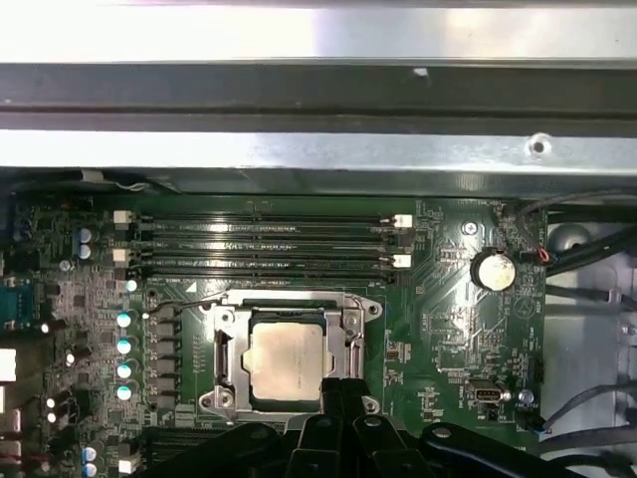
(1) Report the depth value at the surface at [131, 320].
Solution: 22.5 centimeters.
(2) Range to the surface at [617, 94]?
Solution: 6.9 centimeters.
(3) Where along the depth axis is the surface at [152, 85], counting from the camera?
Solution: 7.1 centimeters.
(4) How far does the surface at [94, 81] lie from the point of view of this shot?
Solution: 7.1 centimeters.
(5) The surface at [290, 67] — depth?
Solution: 7.0 centimeters.
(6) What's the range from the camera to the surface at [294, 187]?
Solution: 19.3 centimeters.
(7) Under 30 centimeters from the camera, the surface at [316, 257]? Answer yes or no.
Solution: Yes.
